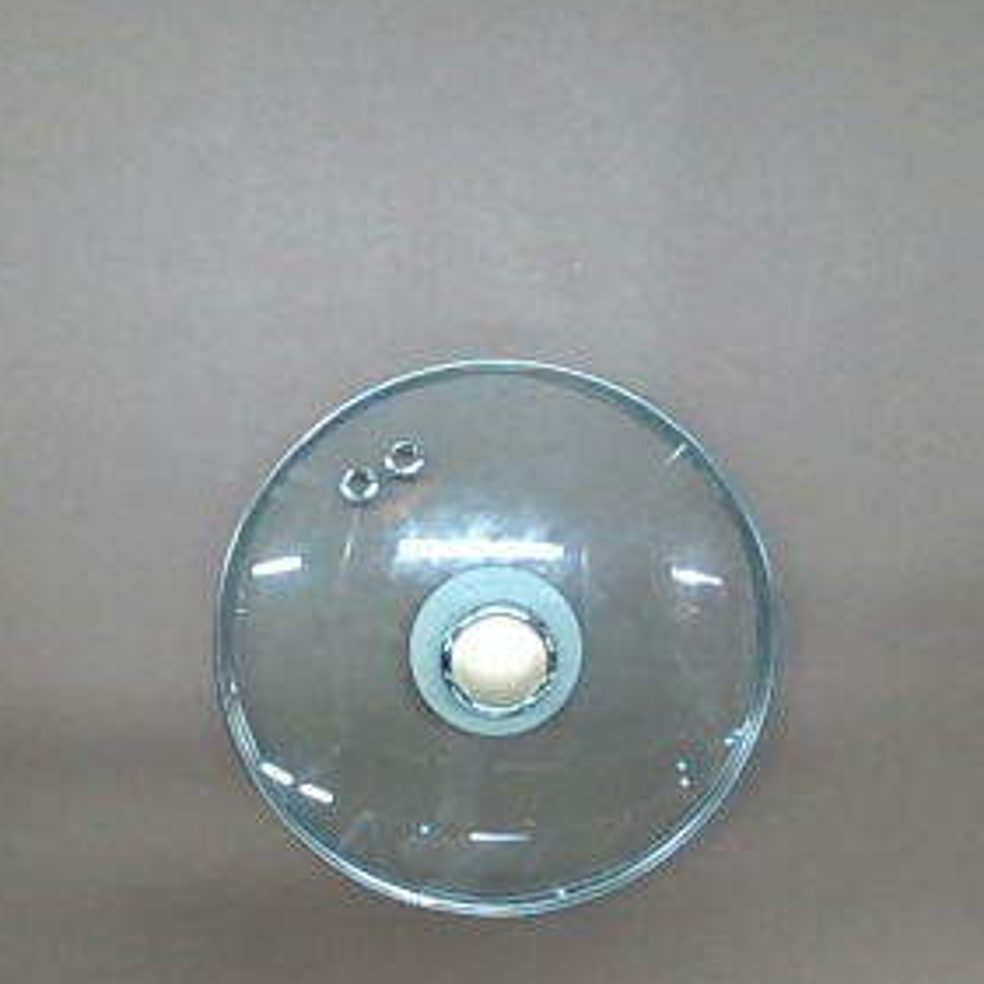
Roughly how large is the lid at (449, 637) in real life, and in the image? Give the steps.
Physical size ≈ 23.9 cm
Opposite edges: (218, 637), (775, 637)
Size in the image = 775 - 218 = 557 px
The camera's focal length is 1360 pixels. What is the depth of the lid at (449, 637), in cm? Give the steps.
Distance = focal length · physical size / size in the image = 1360 · 23.9 / 557 = 58.4 cm
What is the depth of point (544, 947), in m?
0.599
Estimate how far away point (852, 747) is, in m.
0.586
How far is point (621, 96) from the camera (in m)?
0.559
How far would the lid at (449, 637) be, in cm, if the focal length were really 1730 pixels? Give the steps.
Distance = focal length · physical size / size in the image = 1730 · 23.9 / 557 = 74.2 cm
